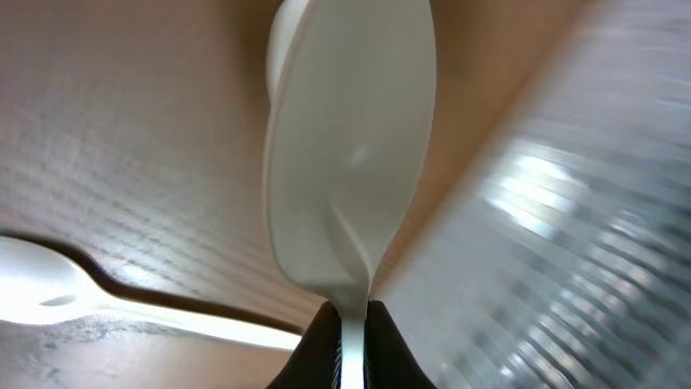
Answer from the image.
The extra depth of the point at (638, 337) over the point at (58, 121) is 8 cm.
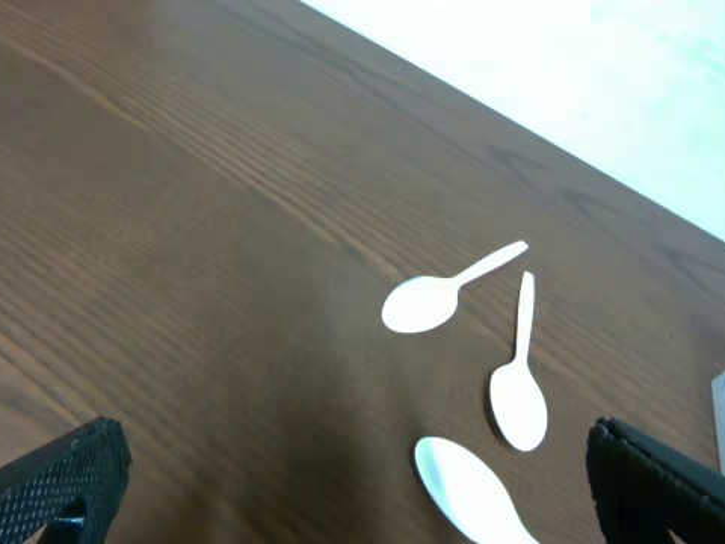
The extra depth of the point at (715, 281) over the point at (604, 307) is 10 cm.
